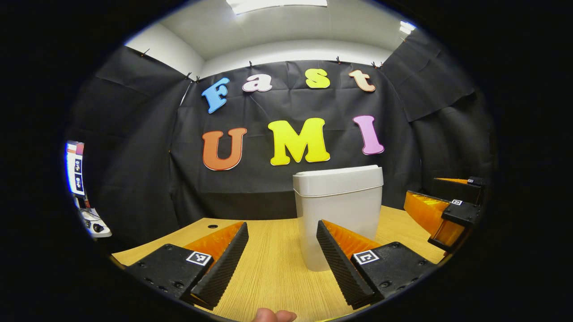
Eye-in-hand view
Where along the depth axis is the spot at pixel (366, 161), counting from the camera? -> It's about 76.4 cm away.
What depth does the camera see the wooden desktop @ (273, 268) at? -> 28.4 cm.
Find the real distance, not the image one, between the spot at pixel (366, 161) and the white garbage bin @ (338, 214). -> Best guess: 67.2 cm.
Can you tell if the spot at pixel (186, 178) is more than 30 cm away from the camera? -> yes
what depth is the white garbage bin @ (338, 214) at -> About 23.6 cm from the camera.
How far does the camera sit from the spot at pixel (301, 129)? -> I'd say 81.6 cm.
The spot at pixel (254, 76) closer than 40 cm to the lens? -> no
